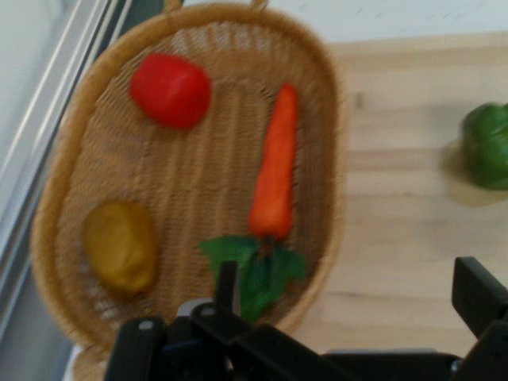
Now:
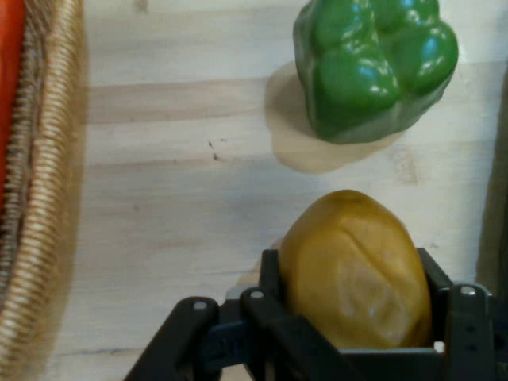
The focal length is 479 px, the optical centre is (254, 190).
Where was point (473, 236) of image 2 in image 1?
out of view
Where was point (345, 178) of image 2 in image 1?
[493, 210]
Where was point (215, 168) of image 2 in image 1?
[408, 200]
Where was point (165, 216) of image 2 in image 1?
[378, 226]
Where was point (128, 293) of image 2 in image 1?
[358, 266]
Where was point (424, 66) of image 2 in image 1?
out of view
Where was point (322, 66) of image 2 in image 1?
[482, 146]
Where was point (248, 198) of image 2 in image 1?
[429, 219]
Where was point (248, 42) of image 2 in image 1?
[429, 126]
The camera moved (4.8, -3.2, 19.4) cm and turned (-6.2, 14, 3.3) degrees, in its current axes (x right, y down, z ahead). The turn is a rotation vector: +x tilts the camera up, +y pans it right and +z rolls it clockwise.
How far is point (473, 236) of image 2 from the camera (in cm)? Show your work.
Same point in image 1: out of view, so can't triangulate
Depth by eye ≈ 23.7 cm
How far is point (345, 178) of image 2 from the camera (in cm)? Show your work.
Same point in image 1: (493, 210)
Lens distortion: small
Corrected for the turn = (493, 210) rotated by (6.2, -14, -3.3) degrees = (360, 149)
Disparity in y = 149 - 178 = -29 px
Pixels from centre = 149 - 190 = -41 px
Depth = (focal length × move down - pixels from centre × move ahead) / disparity = (479 × (-3.2) - (-41) × 19.4) / (-29) = (-1532.8 - (-795.4)) / (-29) = -737.4 / (-29) = 25.4 cm
